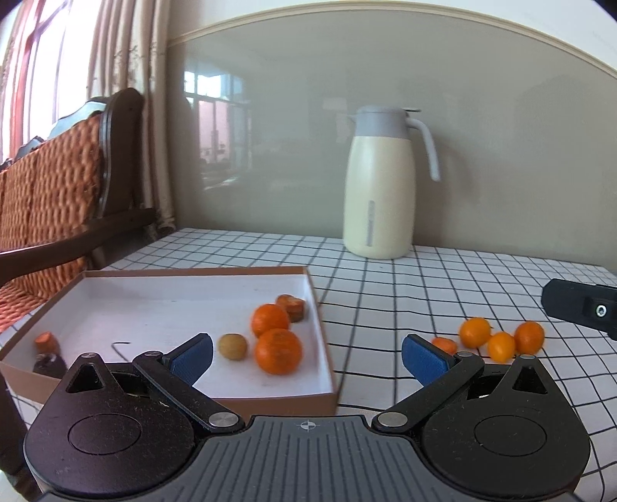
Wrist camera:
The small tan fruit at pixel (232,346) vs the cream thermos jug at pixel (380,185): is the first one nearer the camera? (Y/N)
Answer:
Y
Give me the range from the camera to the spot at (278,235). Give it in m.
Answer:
0.634
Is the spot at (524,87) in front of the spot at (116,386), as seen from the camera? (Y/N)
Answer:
N
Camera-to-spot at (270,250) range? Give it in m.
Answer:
0.542
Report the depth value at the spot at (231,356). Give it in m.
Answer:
0.246
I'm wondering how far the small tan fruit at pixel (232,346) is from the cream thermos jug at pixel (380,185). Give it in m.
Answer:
0.348
